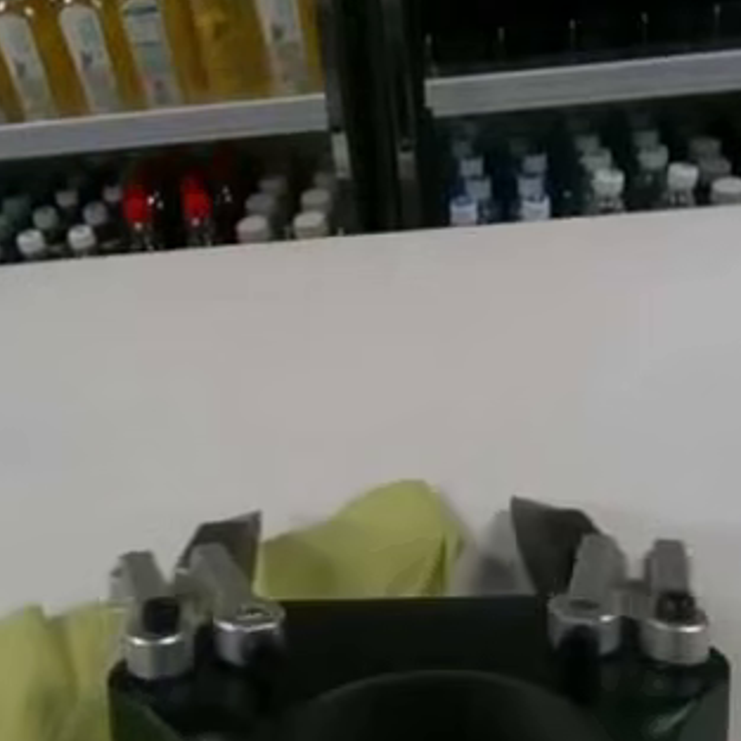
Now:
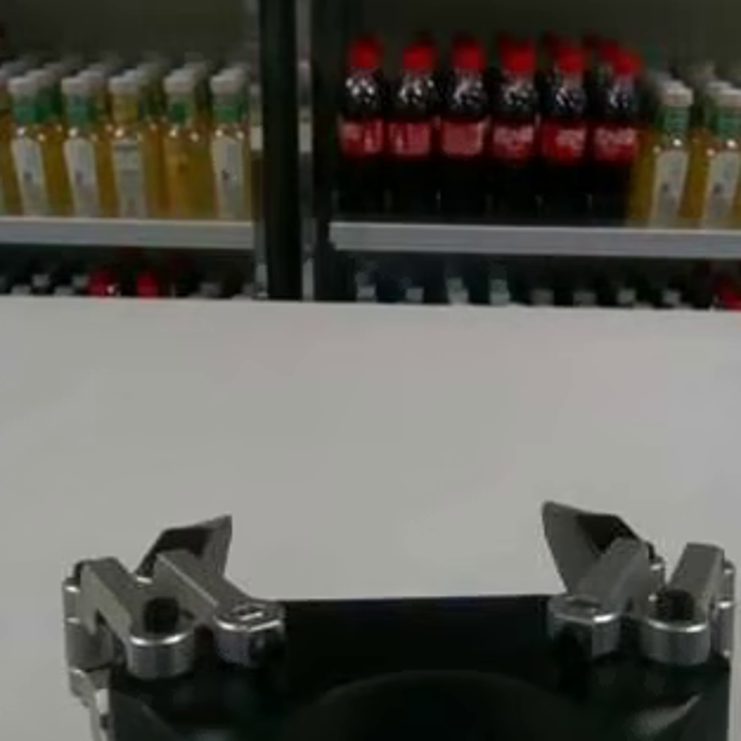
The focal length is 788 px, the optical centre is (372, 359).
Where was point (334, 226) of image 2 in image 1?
[430, 84]
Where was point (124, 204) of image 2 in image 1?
[150, 89]
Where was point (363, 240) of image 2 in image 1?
[468, 100]
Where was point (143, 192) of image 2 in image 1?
[172, 70]
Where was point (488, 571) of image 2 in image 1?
out of view
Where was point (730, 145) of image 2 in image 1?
out of view
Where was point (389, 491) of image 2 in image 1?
out of view
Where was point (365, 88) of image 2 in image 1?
out of view
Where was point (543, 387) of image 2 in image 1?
out of view
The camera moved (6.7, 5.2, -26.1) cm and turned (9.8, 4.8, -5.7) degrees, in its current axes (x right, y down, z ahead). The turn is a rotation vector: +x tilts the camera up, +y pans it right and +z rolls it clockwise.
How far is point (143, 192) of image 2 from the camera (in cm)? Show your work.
Same point in image 1: (172, 70)
Lens distortion: small
Corrected for the turn = (172, 70) rotated by (-9.8, -4.8, 5.7) degrees = (134, 189)
Disparity in x = 134 - 143 = -9 px, too small to triangulate
Depth: about 113.3 cm
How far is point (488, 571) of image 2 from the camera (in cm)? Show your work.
Same point in image 1: out of view, so can't triangulate
Depth: about 36.0 cm
